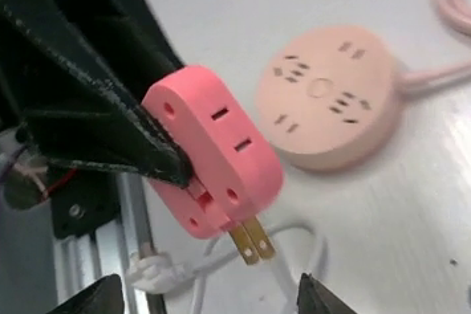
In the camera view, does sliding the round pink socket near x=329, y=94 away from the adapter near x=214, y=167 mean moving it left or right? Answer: right
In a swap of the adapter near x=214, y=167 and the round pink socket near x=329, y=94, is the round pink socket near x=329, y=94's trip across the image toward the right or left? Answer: left
